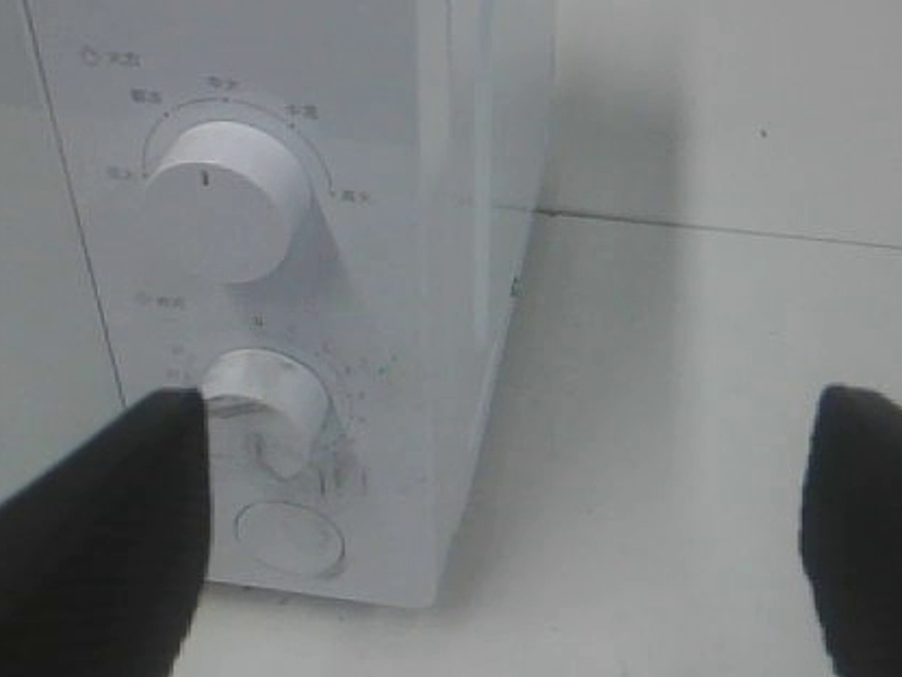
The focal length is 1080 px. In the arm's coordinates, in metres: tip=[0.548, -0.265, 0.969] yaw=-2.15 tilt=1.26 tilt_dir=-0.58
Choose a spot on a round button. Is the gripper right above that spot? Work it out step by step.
Round button: pixel (287, 534)
Spot straight below the gripper: below the picture
Gap right in the picture: about -0.063 m
Gap up in the picture: about 0.126 m
Picture right, in the arm's axes = (cos(yaw), sin(yaw)) = (cos(-2.15), sin(-2.15)) = (-0.547, -0.837)
Picture up, in the arm's axes = (-sin(yaw), cos(yaw)) = (0.837, -0.547)
Move = gap right * picture right + gap up * picture up = -0.063 * (-0.547, -0.837) + 0.126 * (0.837, -0.547) = (0.140, -0.016) m
New position = tip + move = (0.548, -0.265) + (0.140, -0.016) = (0.688, -0.281) m
Length of the move = sqrt(0.140^2 + (-0.016)^2) = 0.141 m
Lined up (within 0.02 m)? 0.141 >= 0.02, so no
